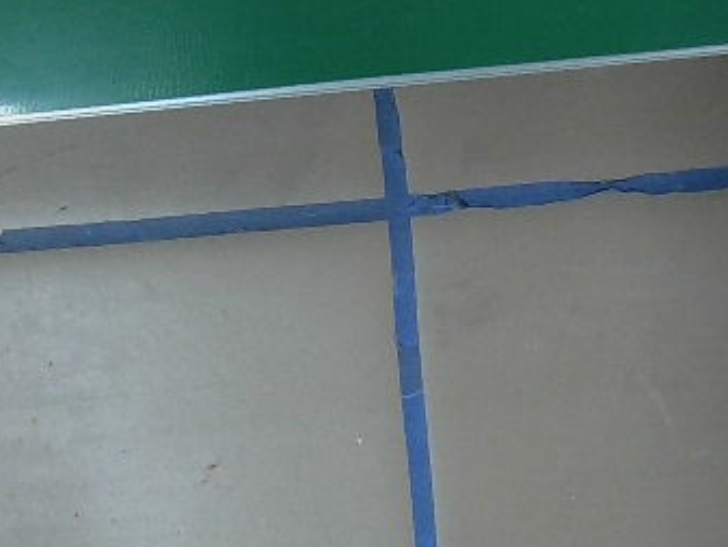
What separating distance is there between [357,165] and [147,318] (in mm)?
115

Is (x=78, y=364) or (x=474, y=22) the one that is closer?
(x=474, y=22)

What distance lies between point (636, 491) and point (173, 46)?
27.5 cm

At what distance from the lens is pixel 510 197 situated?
1.433 feet

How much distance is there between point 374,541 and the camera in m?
0.457

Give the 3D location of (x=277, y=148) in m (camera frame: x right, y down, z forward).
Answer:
(-0.037, -0.054, 0.441)

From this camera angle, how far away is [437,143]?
1.435ft

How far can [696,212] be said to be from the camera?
1.424ft

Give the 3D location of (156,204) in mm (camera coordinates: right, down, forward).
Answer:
(-90, -30, 447)

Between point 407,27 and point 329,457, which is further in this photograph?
point 329,457

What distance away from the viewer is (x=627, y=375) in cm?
44.3

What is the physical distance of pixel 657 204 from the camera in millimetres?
435

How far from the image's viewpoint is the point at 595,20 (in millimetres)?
358

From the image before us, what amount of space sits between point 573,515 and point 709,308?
0.368ft

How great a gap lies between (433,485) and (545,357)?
3.04 inches

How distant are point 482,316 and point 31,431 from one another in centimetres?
21.0

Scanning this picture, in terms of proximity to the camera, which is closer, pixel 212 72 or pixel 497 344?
pixel 212 72

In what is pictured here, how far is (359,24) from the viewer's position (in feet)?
1.190

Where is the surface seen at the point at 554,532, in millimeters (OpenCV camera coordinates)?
(87, 119, 452)

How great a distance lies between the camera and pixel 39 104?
0.371 meters

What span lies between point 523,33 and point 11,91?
18.5cm
